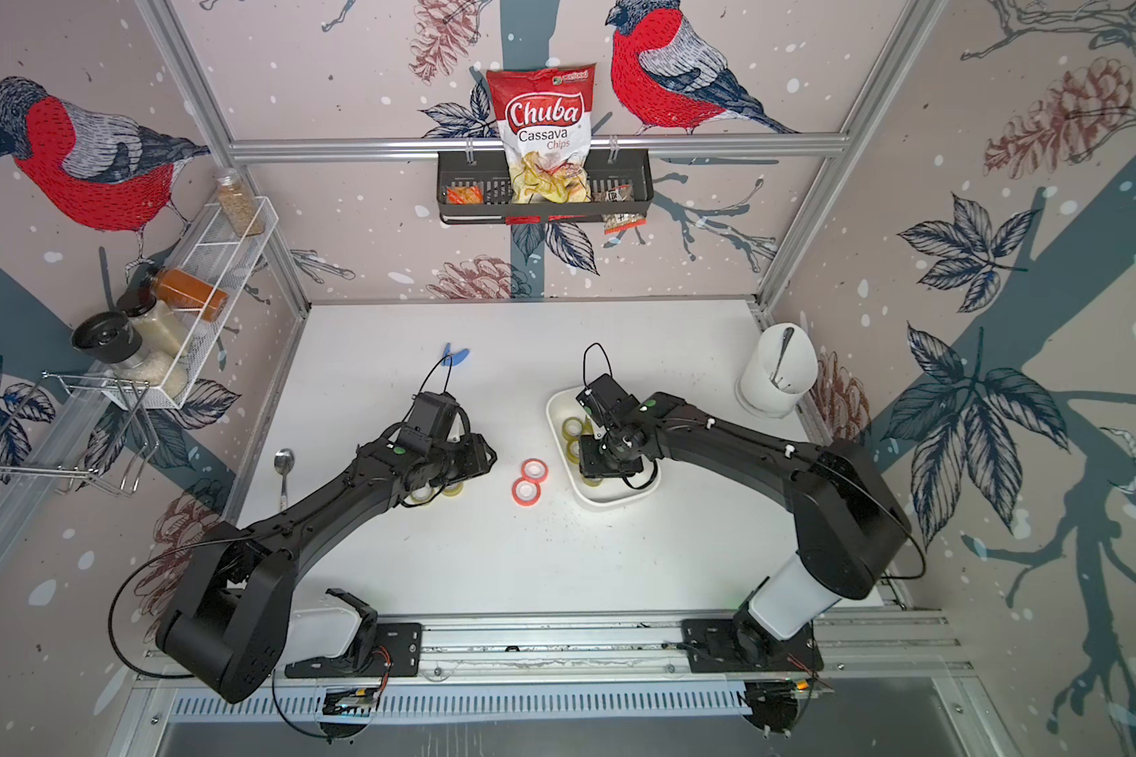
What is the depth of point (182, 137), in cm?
84.5
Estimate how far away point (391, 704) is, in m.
0.71
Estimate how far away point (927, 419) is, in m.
0.80
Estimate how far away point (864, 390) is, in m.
0.94
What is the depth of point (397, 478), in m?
0.59
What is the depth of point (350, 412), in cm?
104.7
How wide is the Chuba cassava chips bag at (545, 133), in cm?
16.1
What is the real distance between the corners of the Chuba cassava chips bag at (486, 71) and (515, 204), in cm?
22.0
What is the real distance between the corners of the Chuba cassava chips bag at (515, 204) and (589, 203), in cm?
13.6
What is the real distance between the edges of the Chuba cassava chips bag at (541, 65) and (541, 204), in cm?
22.3
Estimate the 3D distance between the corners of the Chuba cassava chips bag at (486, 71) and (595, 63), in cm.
18.2
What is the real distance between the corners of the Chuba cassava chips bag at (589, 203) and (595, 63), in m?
0.23
